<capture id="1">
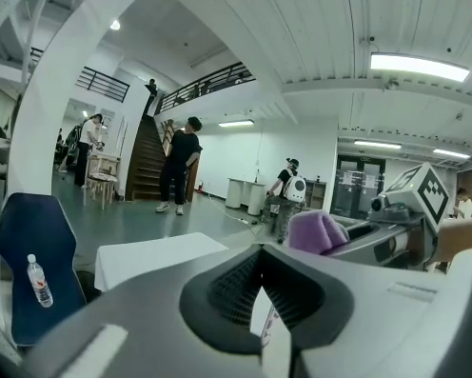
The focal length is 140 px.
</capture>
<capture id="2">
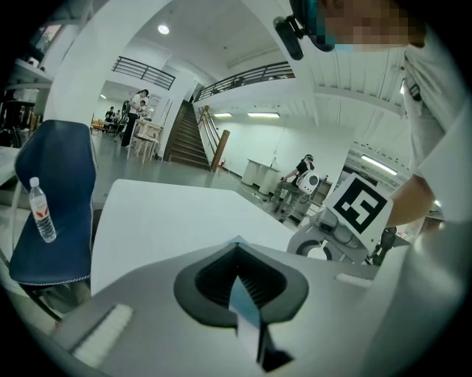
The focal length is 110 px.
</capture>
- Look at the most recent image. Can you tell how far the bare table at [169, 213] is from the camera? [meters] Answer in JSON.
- {"estimate_m": 0.27}
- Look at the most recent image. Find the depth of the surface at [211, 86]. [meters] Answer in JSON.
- {"estimate_m": 3.89}
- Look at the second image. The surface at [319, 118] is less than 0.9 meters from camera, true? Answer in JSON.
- {"estimate": false}
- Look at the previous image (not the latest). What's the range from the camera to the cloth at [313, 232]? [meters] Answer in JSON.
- {"estimate_m": 0.13}
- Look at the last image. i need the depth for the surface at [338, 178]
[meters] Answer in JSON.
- {"estimate_m": 2.03}
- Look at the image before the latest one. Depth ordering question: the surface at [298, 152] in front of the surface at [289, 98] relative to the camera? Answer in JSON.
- {"estimate": false}
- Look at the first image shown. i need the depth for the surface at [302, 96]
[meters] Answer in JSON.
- {"estimate_m": 2.14}
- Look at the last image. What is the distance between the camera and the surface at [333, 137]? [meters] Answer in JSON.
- {"estimate_m": 2.09}
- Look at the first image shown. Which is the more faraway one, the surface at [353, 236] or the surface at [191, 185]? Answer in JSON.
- {"estimate": "surface at [191, 185]"}
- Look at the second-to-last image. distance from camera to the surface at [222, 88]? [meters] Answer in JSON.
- {"estimate_m": 2.81}
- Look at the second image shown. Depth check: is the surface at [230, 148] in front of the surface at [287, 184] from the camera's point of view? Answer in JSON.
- {"estimate": false}
